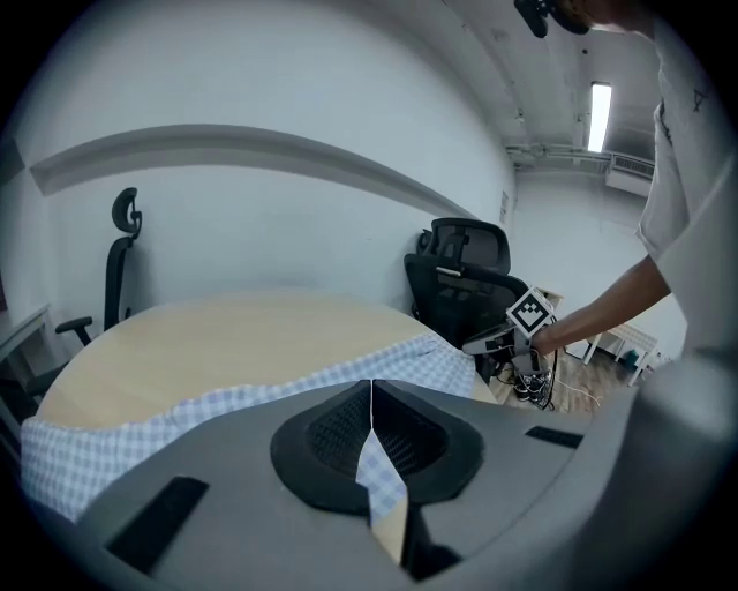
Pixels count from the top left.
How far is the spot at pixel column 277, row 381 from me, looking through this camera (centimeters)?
25.0 centimetres
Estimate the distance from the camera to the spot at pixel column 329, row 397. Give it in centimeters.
8.2 centimetres
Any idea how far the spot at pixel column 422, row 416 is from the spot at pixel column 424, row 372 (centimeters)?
27.6 centimetres
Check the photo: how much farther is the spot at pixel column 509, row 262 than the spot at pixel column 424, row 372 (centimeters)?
18.7 centimetres
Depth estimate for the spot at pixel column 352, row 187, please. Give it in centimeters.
106.6 centimetres
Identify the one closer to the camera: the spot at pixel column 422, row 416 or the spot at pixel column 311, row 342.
the spot at pixel column 422, row 416
